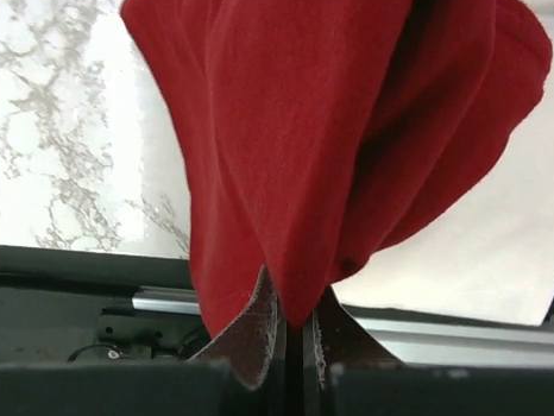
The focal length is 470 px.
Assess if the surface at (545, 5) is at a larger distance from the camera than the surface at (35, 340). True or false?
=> false
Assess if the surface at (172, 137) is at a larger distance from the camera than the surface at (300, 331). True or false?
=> true
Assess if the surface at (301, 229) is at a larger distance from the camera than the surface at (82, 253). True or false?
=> false
